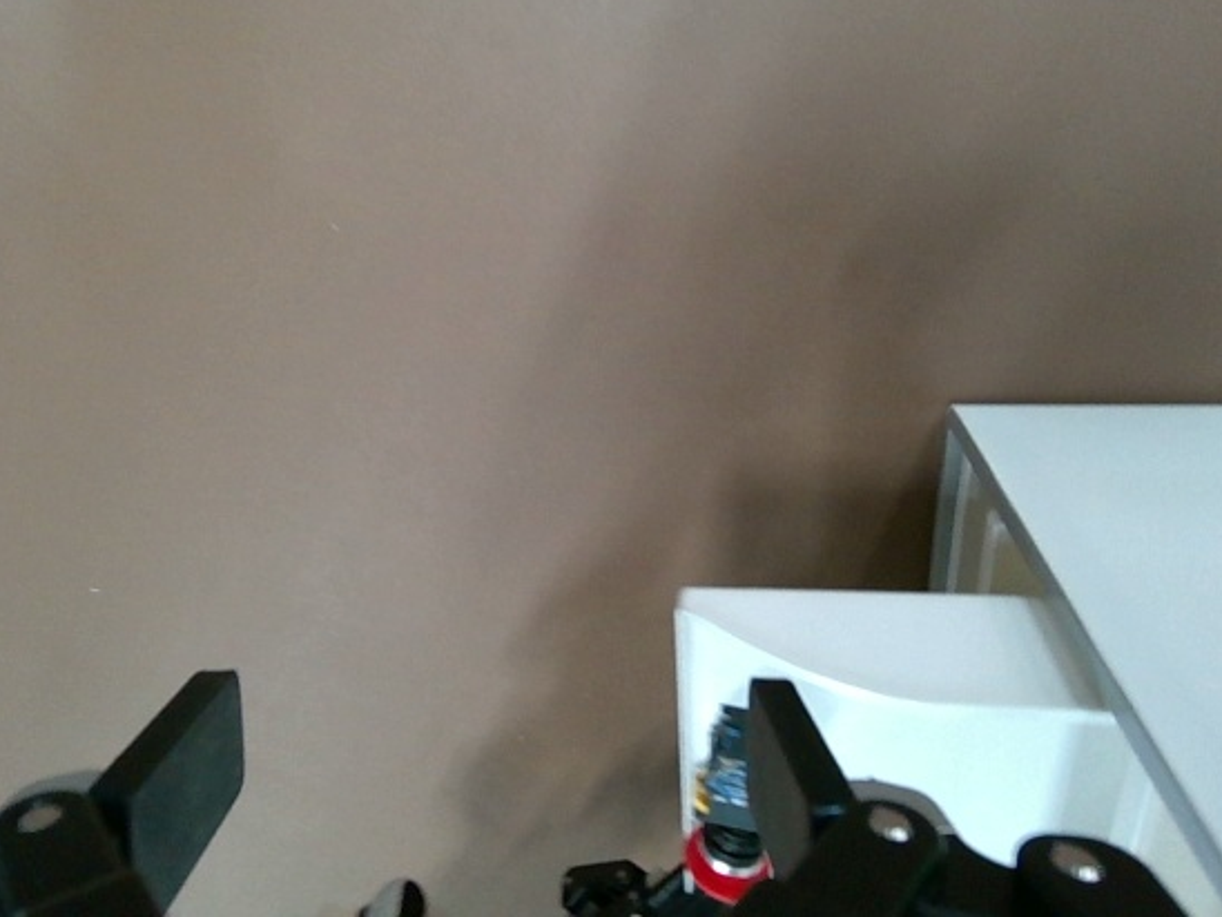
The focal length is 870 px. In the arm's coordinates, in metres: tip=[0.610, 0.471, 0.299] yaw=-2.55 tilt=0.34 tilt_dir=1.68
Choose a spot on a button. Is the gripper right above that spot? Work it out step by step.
Button: pixel (732, 871)
Where the gripper would land: (628, 263)
Error right in the picture ≈ 0.062 m
Error up in the picture ≈ -0.210 m
Picture right, in the arm's axes = (cos(yaw), sin(yaw)) = (cos(-2.55), sin(-2.55)) = (-0.830, -0.558)
Picture up, in the arm's axes = (-sin(yaw), cos(yaw)) = (0.558, -0.830)
Move = error right · picture right + error up · picture up = 0.062 · (-0.830, -0.558) + (-0.210) · (0.558, -0.830) = (-0.169, 0.140) m
Target = tip + move = (0.610, 0.471) + (-0.169, 0.140) = (0.441, 0.611) m
Length of the move = √((-0.169)² + 0.140²) = 0.219 m
Lined up (within 0.02 m)? 0.219 ≥ 0.02, so no
